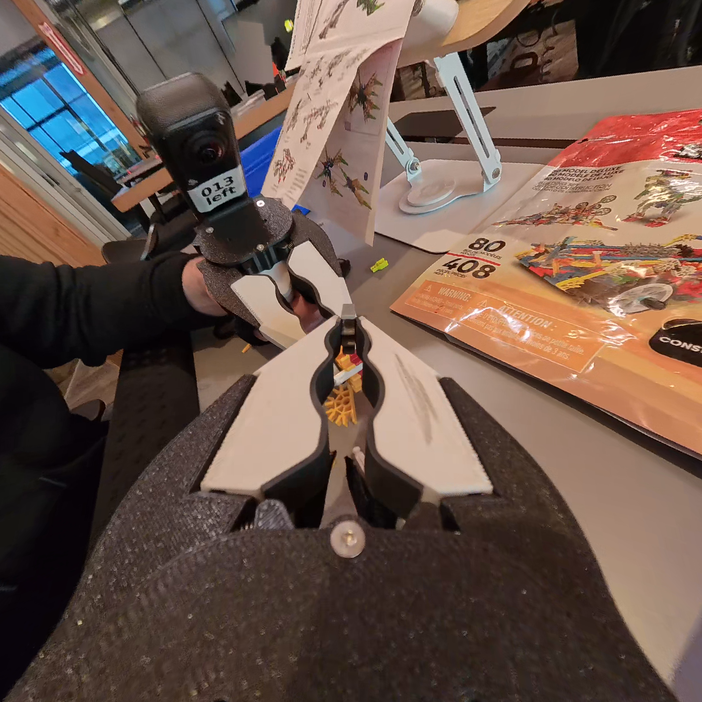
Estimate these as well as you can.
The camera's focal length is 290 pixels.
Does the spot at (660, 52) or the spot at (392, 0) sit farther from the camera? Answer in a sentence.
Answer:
That would be the spot at (660, 52).
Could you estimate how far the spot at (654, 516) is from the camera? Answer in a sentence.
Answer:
The camera is 132 mm from the spot at (654, 516).
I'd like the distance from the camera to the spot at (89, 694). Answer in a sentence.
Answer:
I'd say 36 mm.
